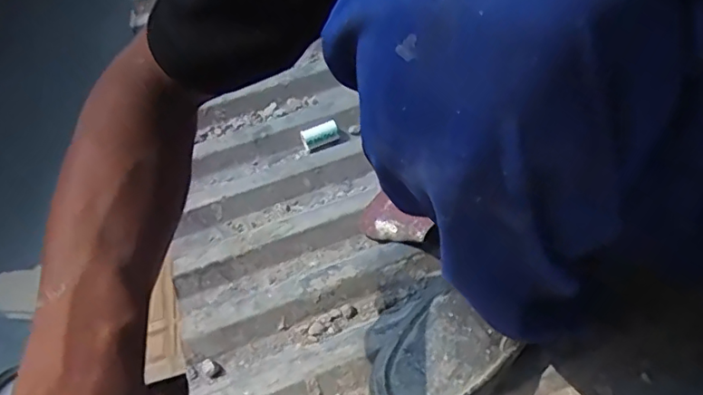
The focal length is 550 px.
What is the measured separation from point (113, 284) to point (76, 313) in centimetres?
2.2

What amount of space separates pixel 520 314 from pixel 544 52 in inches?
8.77

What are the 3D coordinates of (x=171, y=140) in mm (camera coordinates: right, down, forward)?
(-106, -33, 326)

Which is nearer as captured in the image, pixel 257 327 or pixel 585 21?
pixel 585 21

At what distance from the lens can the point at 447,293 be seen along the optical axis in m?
0.51

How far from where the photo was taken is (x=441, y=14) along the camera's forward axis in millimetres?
174

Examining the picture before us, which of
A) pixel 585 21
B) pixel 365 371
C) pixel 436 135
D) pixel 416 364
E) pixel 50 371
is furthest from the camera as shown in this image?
pixel 365 371

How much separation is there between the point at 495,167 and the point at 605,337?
15.64 inches

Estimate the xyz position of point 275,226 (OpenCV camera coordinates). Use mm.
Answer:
(-87, 34, 638)

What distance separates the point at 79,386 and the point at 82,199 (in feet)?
0.33

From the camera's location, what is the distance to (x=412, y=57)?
0.18 meters

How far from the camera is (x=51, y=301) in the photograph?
25.8cm

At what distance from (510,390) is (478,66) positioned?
1.356 feet

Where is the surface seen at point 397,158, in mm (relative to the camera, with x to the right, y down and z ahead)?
(17, -15, 209)

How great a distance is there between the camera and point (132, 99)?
1.059ft

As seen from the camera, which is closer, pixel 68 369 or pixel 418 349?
pixel 68 369

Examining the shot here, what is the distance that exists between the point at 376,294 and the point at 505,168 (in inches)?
16.31

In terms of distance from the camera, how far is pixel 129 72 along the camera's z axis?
0.33 metres

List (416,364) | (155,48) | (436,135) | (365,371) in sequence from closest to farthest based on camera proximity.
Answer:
(436,135) < (155,48) < (416,364) < (365,371)

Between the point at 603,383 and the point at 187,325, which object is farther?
the point at 187,325

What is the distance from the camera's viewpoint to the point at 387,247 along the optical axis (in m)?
0.61

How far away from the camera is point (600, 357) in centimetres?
51.2

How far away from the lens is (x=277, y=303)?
1.885 ft
